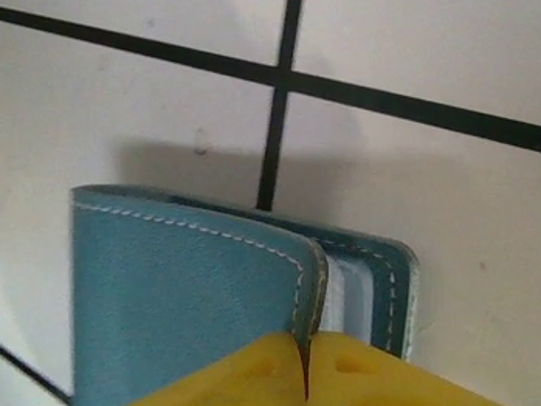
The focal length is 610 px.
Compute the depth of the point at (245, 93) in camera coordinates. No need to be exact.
12cm.
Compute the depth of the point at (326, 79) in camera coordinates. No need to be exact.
11cm.
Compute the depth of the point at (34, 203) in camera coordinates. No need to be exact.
17cm.
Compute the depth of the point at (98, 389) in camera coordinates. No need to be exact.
14cm.
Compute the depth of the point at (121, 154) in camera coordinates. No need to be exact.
14cm.
